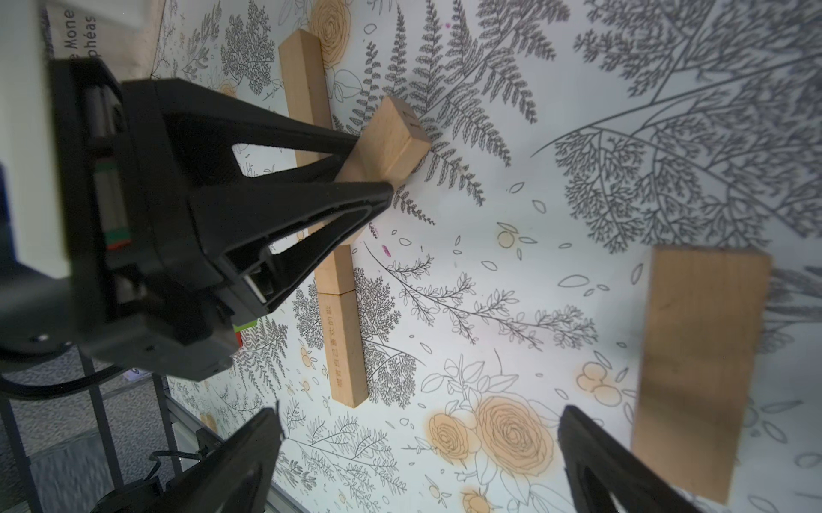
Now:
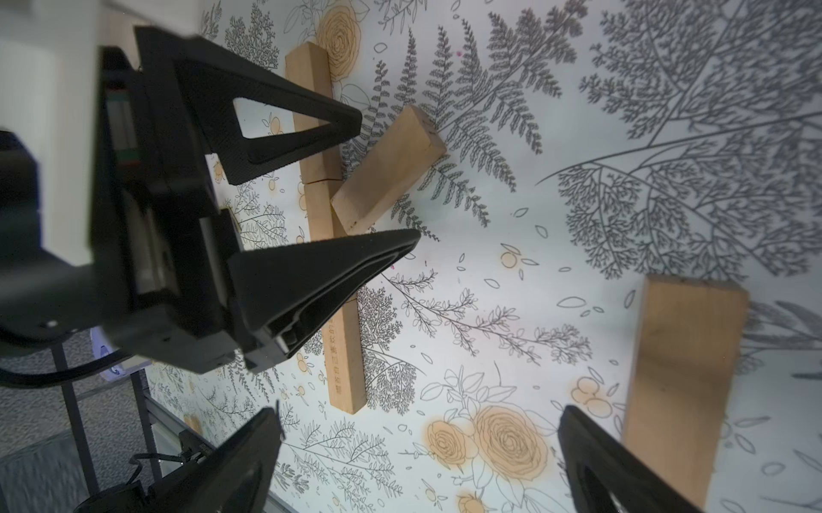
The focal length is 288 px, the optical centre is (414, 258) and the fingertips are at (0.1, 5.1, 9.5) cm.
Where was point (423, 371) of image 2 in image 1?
[422, 362]
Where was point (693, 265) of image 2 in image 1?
[707, 232]
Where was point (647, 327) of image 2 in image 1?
[655, 305]
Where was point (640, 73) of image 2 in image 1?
[640, 23]
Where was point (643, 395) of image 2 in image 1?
[654, 379]
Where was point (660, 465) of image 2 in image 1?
[672, 459]
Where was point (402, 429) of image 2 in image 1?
[404, 423]
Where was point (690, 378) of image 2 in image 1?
[706, 358]
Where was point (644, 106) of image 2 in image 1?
[645, 59]
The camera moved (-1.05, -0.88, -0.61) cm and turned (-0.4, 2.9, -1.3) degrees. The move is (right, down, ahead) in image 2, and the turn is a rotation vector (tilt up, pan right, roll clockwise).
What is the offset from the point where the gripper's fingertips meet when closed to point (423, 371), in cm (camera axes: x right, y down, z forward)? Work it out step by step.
Match in image 1: (422, 362)
Lens distortion: small
Without the rotation = (422, 362) rotated by (0.4, -2.9, 1.3) degrees = (405, 360)
Disparity in x = 405 - 423 = -18 px
Pixels from centre = 405 - 414 = -9 px
Depth = (focal length * move right - pixels from centre * move ahead) / disparity = (288 * (-1.05) - (-9) * (-0.61)) / (-18) = (-302.4 - 5.49) / (-18) = -307.89 / (-18) = 17.1 cm
Right of the camera: about 0.5 cm
Down from the camera: about 6.3 cm
From the fingertips = (right, down, depth) - fingertips = (0.5, 6.3, 17.1) - (0.1, 5.1, 9.5) = (0.4, 1.2, 7.6) cm
Between the fingers? no
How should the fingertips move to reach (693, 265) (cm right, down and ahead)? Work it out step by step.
Match in image 1: (707, 232)
Lens distortion: small, but non-square pixels can throw off triangulation
Depth: about 10.4 cm
Right of the camera = (x - centre x) * depth / focal length = (693 - 414) * 10.4 / 288 = 10.1 cm
Down from the camera = (y - centre y) * depth / focal length = (265 - 258) * 10.4 / 288 = 0.3 cm
From the fingertips = (right, down, depth) - fingertips = (10.1, 0.3, 10.4) - (0.1, 5.1, 9.5) = (10.0, -4.8, 0.9) cm
Between the fingers? no
